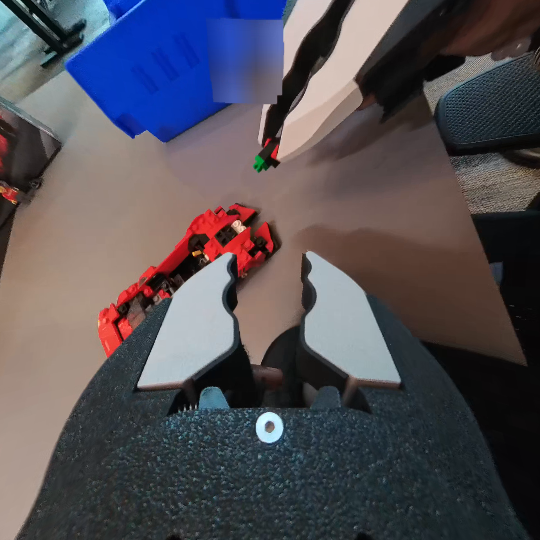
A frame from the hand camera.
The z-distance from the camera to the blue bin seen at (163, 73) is twenty centimetres.
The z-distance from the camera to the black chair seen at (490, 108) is nineteen centimetres.
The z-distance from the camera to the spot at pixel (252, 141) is twenty-three centimetres.
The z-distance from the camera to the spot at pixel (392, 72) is eleven centimetres.
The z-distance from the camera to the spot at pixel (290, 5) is thirteen centimetres.
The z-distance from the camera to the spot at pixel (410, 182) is seventeen centimetres.
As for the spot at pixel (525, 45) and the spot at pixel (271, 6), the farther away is the spot at pixel (271, 6).
